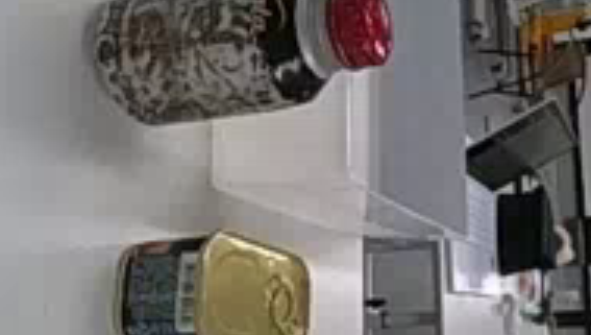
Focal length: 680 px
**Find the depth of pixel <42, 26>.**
around 31.3 cm

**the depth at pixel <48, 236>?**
around 30.1 cm

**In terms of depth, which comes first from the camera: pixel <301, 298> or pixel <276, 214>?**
pixel <301, 298>

